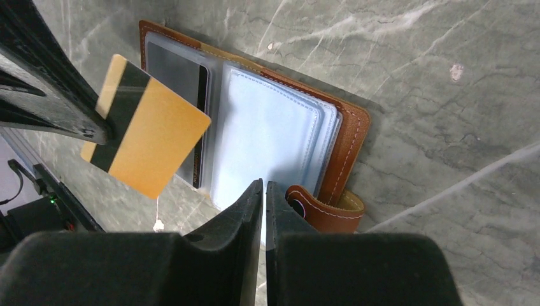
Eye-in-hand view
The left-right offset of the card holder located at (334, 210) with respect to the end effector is 31 mm to the right.
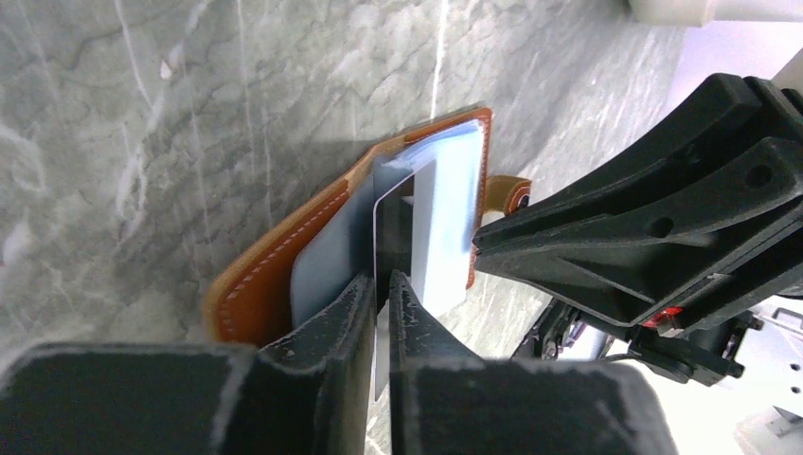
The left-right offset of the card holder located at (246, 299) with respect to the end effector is 38 mm to the left.
